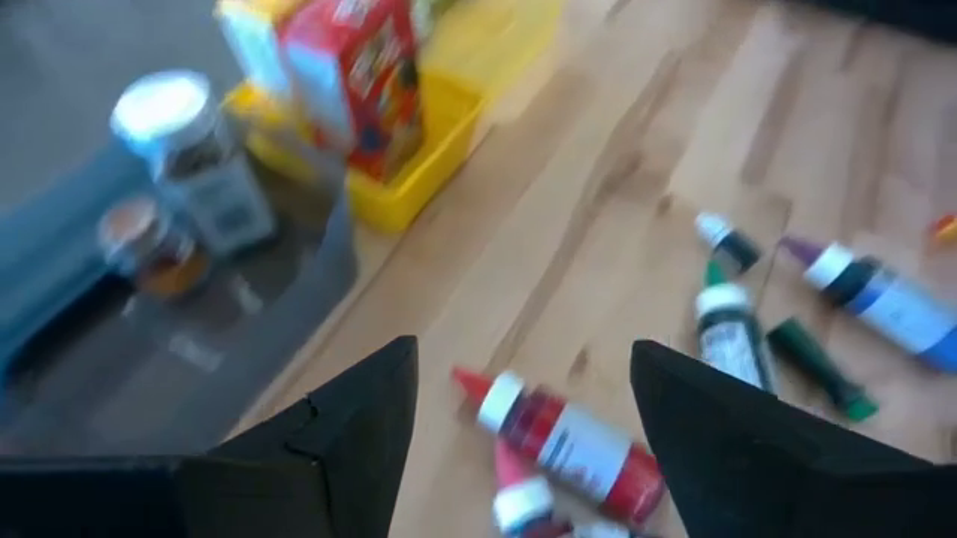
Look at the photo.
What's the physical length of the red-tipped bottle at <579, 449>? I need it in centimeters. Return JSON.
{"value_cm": 11.6}
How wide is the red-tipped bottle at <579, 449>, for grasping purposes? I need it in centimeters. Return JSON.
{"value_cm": 3.3}
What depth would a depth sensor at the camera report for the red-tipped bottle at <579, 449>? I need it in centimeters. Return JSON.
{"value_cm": 23.2}
